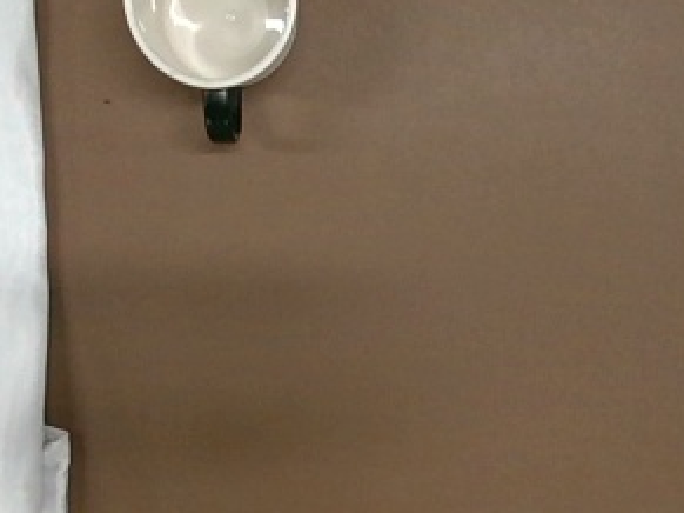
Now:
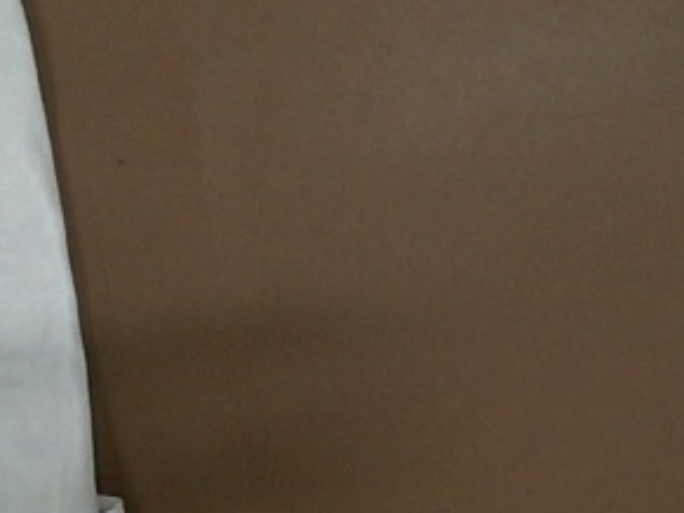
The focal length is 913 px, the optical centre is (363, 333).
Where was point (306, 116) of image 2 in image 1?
[294, 80]
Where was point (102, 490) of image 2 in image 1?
[49, 421]
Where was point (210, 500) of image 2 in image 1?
[154, 444]
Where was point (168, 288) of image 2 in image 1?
[137, 231]
